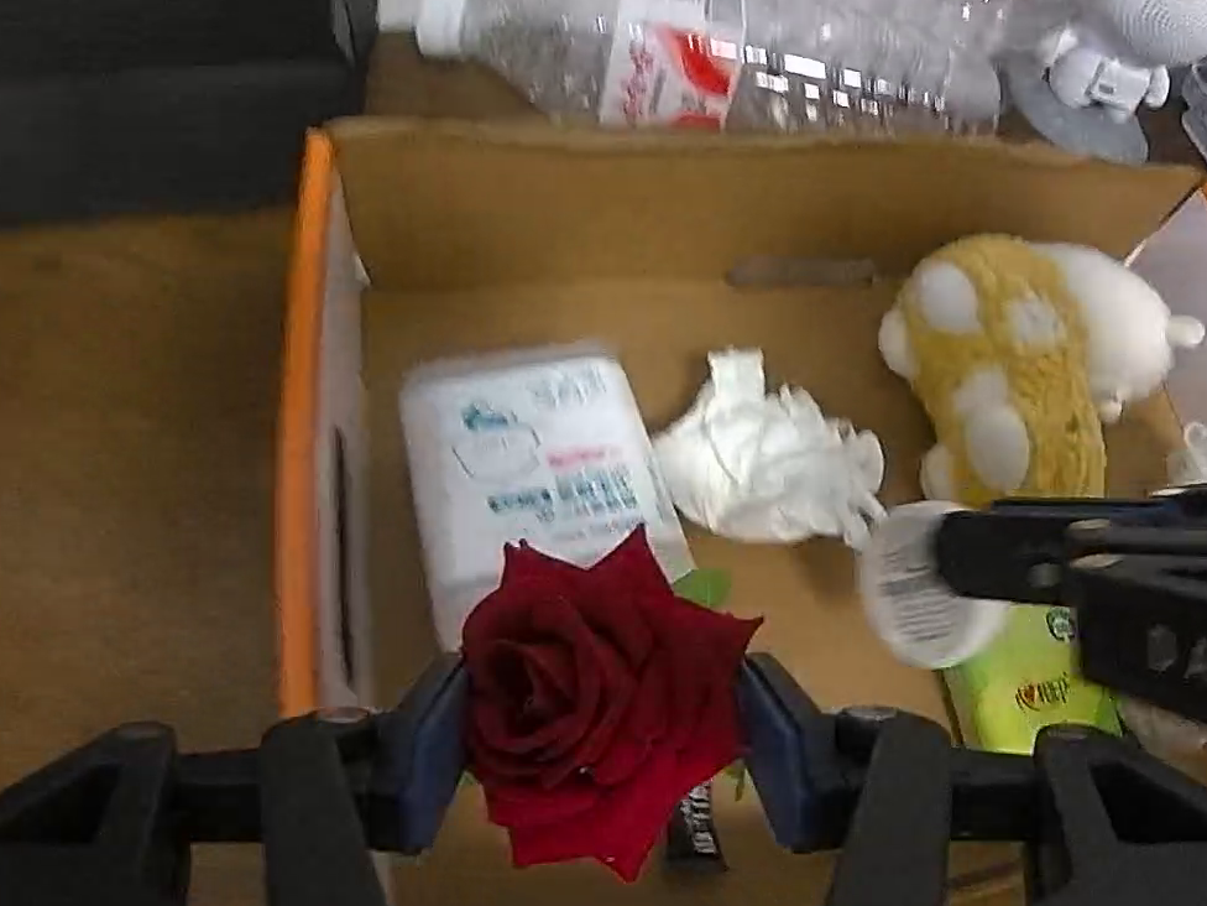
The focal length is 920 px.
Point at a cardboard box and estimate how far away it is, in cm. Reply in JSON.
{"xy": [439, 234], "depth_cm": 28.1}
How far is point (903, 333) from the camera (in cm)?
28.7
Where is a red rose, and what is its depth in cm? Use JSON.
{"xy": [604, 681], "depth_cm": 13.6}
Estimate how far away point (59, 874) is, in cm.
6.0
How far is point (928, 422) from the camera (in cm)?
29.9
